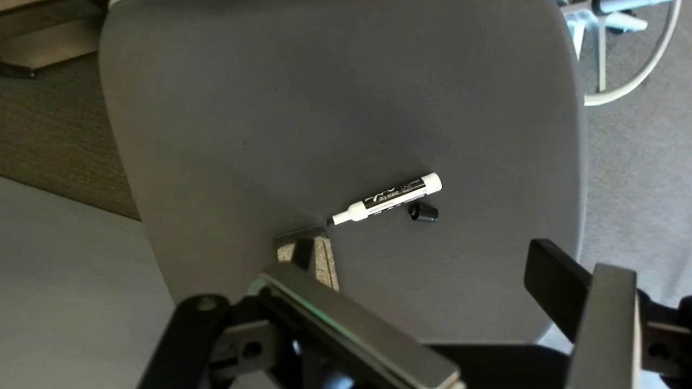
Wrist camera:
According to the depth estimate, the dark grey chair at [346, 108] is 36 cm from the camera.
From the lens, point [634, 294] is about 11 cm away.
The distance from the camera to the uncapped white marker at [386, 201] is 39 cm.
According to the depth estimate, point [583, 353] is 8 cm from the camera.
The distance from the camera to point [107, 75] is 31 cm.
